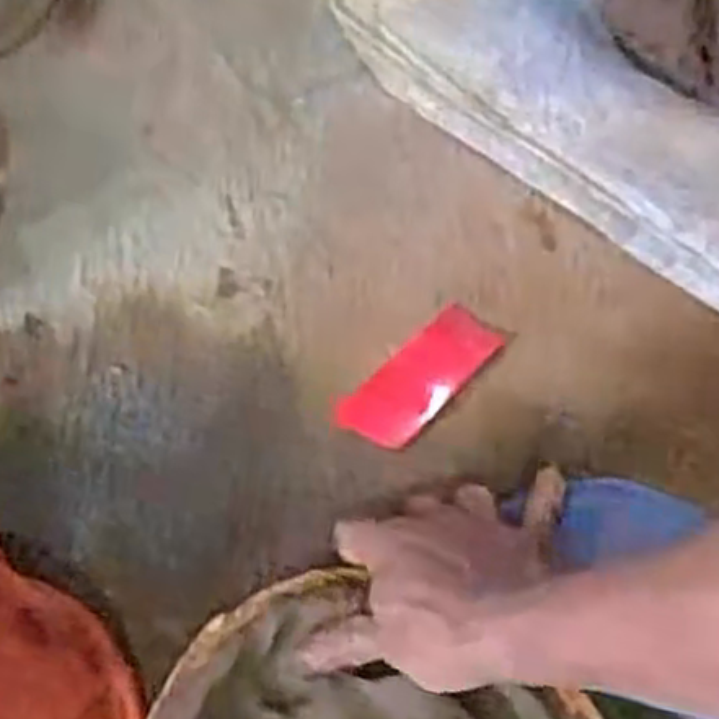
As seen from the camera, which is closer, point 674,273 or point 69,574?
point 69,574

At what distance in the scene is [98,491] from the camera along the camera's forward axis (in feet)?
2.168

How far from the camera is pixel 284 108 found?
809 mm

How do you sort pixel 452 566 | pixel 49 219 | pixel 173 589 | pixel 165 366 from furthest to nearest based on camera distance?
1. pixel 49 219
2. pixel 165 366
3. pixel 173 589
4. pixel 452 566

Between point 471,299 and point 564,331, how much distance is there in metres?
0.061

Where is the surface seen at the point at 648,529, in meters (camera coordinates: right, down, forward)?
(0.138, 0.081, 0.565)

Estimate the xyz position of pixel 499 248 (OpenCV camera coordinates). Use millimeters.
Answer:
(90, -72, 745)

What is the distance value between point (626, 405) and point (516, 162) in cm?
18.9

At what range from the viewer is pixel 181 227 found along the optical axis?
0.756m

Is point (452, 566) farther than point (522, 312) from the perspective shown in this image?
No

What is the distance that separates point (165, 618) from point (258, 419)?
5.24 inches

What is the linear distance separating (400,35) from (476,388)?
295mm

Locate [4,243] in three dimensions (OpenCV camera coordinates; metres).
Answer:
(-0.249, -0.081, 0.777)

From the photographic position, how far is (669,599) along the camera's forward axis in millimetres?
392

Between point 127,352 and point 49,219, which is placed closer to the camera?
point 127,352

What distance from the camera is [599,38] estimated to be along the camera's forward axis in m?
0.804

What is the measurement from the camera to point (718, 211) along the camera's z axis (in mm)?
736

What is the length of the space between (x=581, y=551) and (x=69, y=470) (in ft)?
0.999

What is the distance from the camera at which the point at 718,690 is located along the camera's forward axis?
1.269 ft

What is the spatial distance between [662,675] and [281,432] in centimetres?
32.3

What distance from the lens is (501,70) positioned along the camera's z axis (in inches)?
31.79

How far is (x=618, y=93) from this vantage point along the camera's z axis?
78.4 centimetres

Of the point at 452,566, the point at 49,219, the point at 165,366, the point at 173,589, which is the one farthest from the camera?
the point at 49,219
